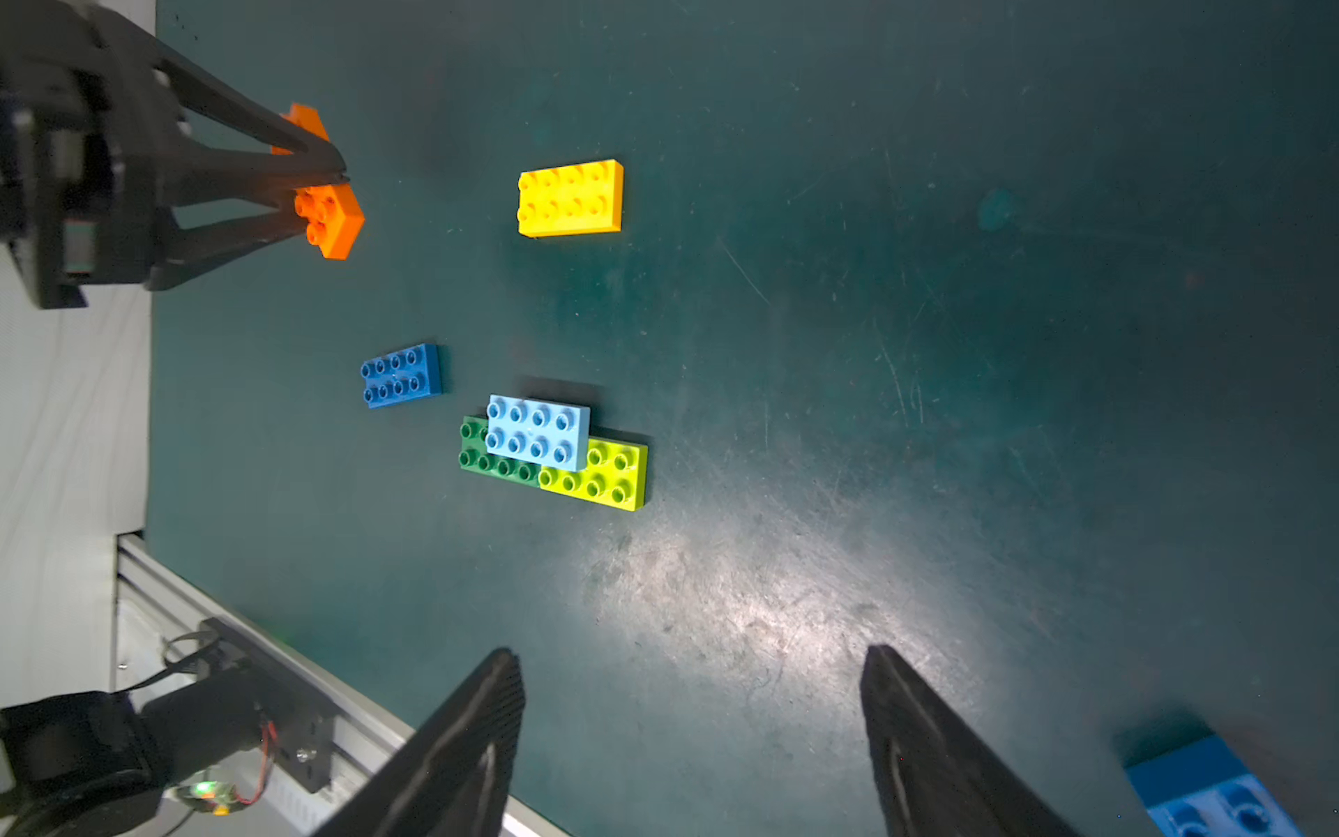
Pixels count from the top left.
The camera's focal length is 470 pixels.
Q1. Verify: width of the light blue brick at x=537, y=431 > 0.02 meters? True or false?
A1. True.

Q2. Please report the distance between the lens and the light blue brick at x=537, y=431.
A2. The depth is 0.265 meters.

